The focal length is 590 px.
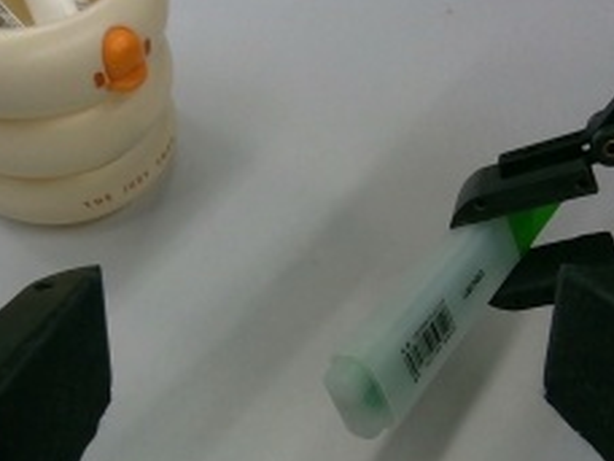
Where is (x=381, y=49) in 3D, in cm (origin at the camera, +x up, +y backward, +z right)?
(10.6, -35.1, 4.3)

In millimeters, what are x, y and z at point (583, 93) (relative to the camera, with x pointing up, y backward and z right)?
(80, -352, 161)

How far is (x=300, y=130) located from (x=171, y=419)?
6.31 inches

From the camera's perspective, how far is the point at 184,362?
230 mm

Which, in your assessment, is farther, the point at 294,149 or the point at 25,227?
the point at 294,149

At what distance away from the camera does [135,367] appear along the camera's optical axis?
22.6 centimetres

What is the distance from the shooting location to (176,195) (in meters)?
0.275

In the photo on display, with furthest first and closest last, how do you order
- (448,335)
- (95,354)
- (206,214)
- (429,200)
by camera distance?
1. (429,200)
2. (206,214)
3. (448,335)
4. (95,354)

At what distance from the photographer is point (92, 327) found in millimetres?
88

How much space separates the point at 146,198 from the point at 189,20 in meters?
0.130

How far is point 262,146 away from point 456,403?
0.153 m

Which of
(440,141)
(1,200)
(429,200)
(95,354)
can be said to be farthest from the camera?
(440,141)

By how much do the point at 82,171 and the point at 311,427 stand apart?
0.441ft

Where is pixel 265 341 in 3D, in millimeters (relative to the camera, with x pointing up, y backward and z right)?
(-46, -240, -17)

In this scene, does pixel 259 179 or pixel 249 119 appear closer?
pixel 259 179

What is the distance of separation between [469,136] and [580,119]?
0.070 metres

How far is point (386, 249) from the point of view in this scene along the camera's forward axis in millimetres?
273

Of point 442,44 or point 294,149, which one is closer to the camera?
point 294,149

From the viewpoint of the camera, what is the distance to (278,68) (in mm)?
331

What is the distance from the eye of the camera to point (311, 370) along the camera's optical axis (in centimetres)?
23.6

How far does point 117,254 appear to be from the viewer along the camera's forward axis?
9.98 inches

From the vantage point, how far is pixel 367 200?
0.945ft

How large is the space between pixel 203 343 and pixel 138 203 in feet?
0.252
